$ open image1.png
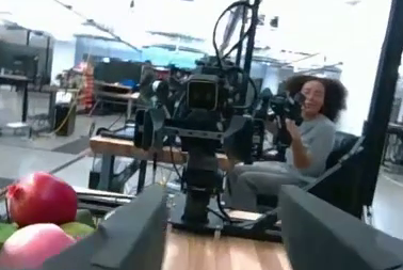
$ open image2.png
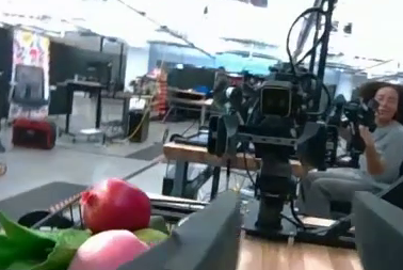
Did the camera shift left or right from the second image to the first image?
Right.
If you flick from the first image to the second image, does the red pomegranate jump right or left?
Right.
